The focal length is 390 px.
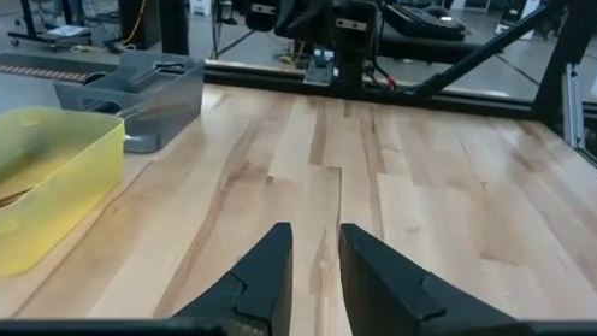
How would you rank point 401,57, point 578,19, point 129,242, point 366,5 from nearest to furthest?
point 129,242, point 366,5, point 578,19, point 401,57

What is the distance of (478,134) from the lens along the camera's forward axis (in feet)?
2.124

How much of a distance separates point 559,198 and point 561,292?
0.610ft

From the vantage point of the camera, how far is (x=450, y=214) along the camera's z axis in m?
0.429

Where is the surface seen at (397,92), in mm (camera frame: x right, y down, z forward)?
(184, -141, 736)

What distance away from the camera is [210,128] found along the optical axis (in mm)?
572

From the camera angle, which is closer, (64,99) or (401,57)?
(64,99)

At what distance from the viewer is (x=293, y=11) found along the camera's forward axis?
1.682 feet

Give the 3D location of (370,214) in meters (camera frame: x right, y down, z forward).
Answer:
(0.075, 0.049, 0.414)

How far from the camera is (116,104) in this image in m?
0.451

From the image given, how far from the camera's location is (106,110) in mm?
455

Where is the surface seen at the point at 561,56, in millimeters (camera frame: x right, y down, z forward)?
(444, -189, 675)

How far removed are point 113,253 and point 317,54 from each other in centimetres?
69.0

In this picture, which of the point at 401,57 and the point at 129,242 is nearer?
the point at 129,242

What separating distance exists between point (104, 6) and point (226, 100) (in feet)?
15.809

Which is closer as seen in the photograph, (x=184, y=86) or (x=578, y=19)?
(x=184, y=86)

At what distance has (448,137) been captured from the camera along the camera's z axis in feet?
2.037

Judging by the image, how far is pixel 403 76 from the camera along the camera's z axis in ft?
3.476

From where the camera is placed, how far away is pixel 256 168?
48.1 centimetres

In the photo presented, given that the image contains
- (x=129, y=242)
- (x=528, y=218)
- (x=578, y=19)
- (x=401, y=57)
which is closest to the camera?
(x=129, y=242)

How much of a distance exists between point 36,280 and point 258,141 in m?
0.322

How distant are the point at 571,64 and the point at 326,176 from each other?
502 mm

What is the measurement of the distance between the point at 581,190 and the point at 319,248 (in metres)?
0.375
